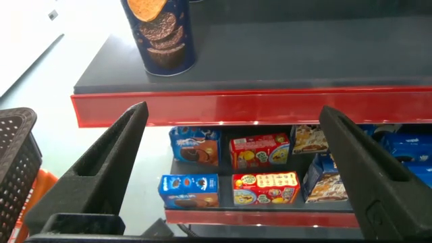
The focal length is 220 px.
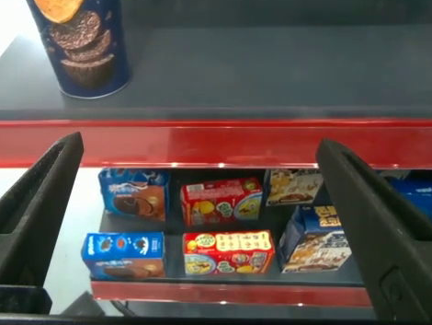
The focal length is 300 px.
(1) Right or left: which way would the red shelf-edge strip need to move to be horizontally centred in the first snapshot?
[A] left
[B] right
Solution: [A]
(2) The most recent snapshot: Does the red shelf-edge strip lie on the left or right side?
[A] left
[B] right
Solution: [B]
